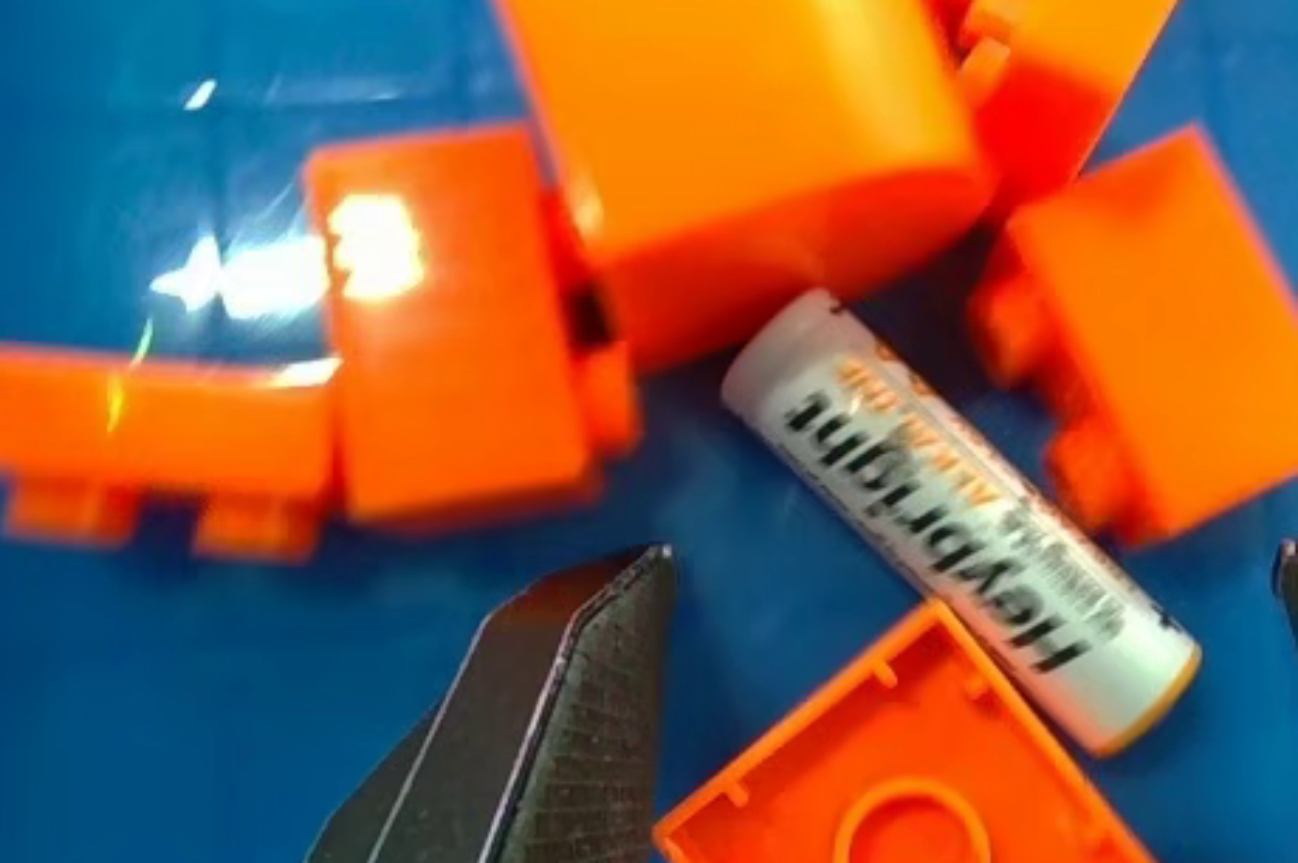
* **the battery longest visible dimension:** 5.5 cm
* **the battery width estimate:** 1.5 cm
